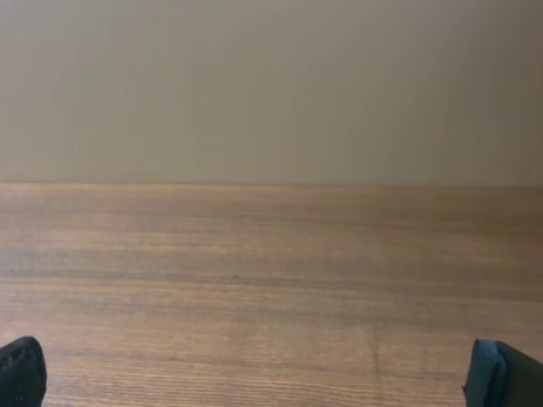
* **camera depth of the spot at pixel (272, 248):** 0.486 metres.
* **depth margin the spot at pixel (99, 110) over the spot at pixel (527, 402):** 0.523 metres.
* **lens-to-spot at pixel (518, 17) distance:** 0.527 metres.
